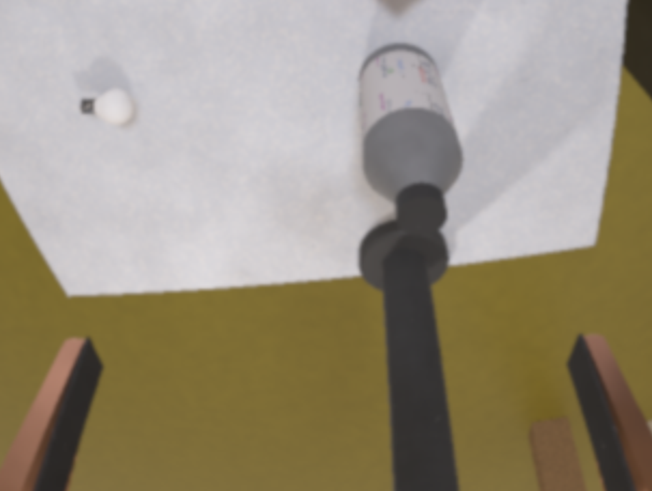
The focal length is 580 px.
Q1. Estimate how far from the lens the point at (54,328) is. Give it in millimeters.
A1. Its depth is about 2258 millimeters.

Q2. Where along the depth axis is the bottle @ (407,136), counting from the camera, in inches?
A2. 13 inches.

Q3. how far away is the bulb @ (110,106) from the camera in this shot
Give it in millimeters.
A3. The camera is 443 millimeters from the bulb @ (110,106).

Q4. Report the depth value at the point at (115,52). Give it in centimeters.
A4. 44 centimeters, roughly.

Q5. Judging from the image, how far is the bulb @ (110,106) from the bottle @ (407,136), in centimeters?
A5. 25 centimeters

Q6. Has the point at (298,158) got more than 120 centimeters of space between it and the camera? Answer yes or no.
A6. No

